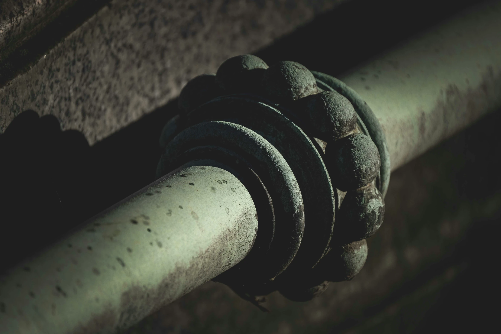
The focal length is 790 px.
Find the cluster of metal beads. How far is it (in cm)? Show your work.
Location: (330, 145)
Endpoints: (246, 54), (364, 261)
Size in the image = √((364 − 246)² + (261 − 54)²) = 238 px
Real size ≈ 11.2 cm
Depth = focal length × real size / size in the image = 790 × 11.2 / 238 = 37.2 cm
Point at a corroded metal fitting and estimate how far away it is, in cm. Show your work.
Location: (287, 168)
Endpoints: (227, 60), (349, 279)
Size in the image = √((349 − 227)² + (279 − 60)²) = 251 px
Real size ≈ 11.6 cm
Depth = focal length × real size / size in the image = 790 × 11.6 / 251 = 36.5 cm
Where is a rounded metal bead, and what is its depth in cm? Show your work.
Location: (329, 115)
Endpoints: (302, 99), (353, 129)
Size in the image = √((353 − 302)² + (129 − 99)²) = 59 px
Real size ≈ 2.7 cm
Depth = focal length × real size / size in the image = 790 × 2.7 / 59 = 36.2 cm
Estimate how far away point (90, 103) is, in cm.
46.5
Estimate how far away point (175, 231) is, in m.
0.322
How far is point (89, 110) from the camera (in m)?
0.465
